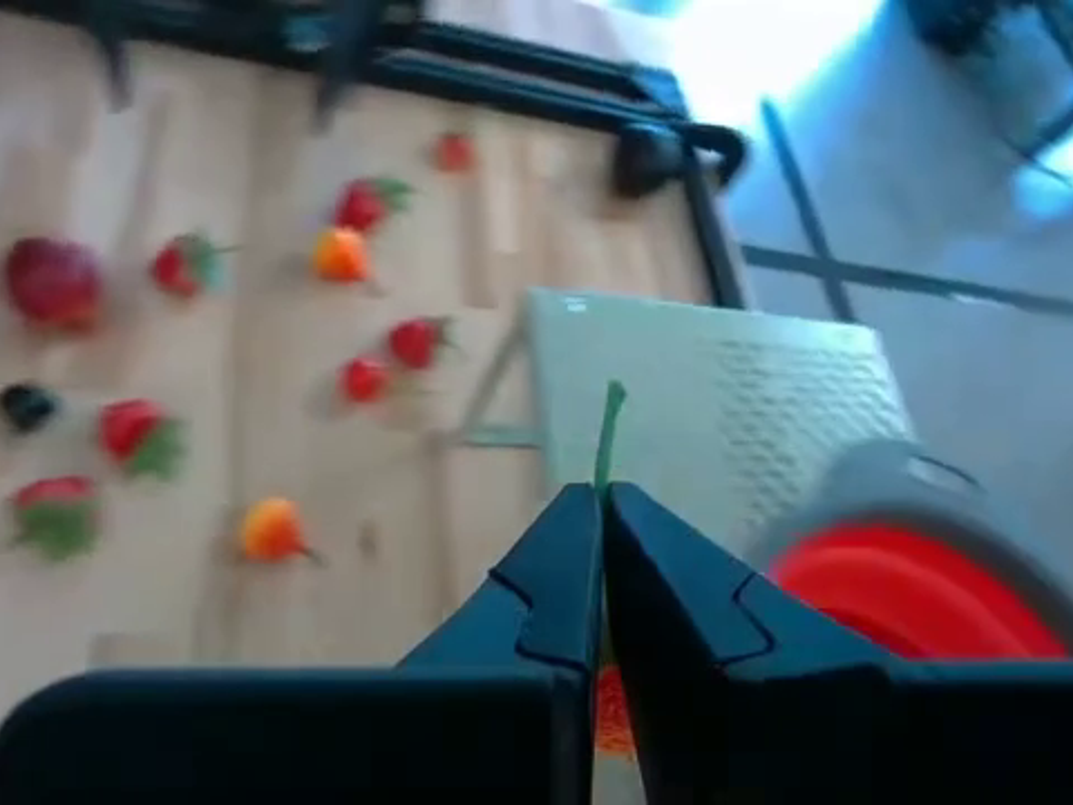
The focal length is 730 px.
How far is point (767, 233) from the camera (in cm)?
204.6
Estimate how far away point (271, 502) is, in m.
0.373
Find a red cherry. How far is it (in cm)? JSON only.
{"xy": [363, 372], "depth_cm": 43.2}
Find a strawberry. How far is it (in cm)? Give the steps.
Pixel: (139, 434)
Edge pixels: (135, 475), (145, 400)
Apparent size = √((145 − 135)² + (475 − 400)²) = 76 px
Actual size ≈ 4.1 cm
Distance from the camera = focal length × actual size ÷ apparent size = 730 × 4.1 ÷ 76 = 39.4 cm
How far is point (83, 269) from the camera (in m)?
0.382
